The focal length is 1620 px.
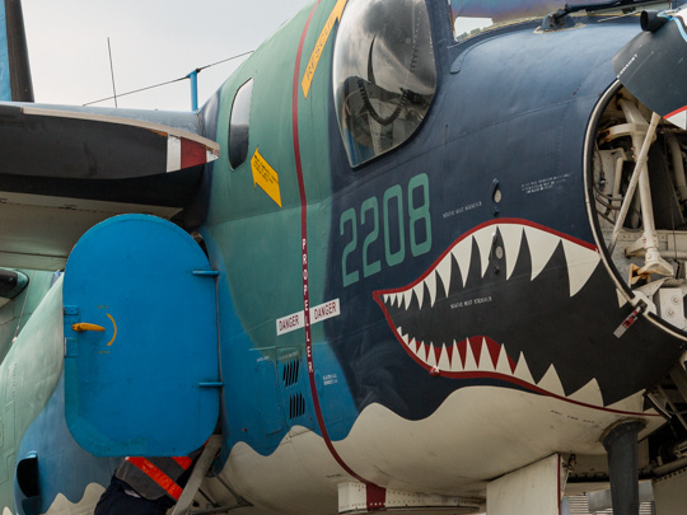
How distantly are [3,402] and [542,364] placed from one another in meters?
7.43

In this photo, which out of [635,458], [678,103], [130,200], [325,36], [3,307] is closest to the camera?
[678,103]

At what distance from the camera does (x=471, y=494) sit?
8.51 m

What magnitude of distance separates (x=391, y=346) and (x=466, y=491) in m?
0.97

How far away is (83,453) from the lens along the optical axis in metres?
11.7

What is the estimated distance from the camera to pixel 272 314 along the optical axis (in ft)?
30.8

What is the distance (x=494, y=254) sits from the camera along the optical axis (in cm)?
710

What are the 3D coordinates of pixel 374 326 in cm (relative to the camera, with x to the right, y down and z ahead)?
(16, 35, 818)

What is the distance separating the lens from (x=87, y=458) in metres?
11.6

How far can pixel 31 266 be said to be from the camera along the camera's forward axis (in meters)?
13.7

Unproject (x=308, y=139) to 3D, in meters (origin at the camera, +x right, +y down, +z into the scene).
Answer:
(-0.19, -0.66, 9.05)

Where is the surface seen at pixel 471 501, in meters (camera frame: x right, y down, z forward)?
(0.70, 1.33, 8.85)

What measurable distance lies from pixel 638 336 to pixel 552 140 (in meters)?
0.89

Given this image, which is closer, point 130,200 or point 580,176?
point 580,176

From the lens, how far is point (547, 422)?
7.28 meters

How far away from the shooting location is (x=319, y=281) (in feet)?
28.9

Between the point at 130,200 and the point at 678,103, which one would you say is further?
the point at 130,200

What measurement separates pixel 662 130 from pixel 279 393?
3.47 meters

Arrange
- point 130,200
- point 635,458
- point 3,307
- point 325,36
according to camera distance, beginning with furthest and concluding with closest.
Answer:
point 3,307, point 130,200, point 325,36, point 635,458

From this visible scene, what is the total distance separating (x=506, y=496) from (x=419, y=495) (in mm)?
805

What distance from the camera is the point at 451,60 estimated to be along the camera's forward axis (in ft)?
25.6

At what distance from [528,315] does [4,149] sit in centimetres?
432

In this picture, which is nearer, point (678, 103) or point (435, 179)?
point (678, 103)
